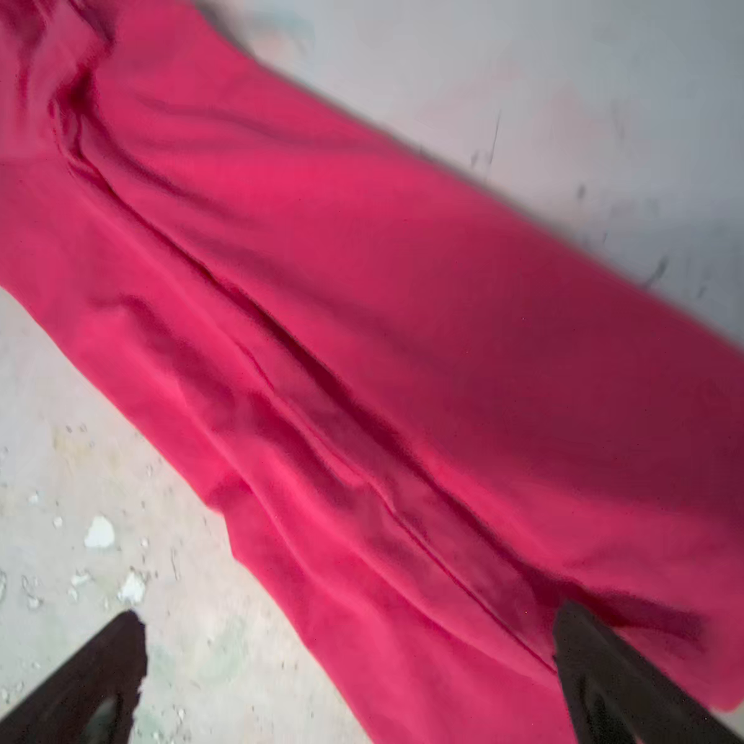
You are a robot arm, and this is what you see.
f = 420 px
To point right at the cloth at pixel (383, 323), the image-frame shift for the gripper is up.
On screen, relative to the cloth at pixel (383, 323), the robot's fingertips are lower.
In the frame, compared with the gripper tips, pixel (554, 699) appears lower.
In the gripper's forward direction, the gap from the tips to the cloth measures 12 cm.
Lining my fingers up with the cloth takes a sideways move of 2 cm to the right.
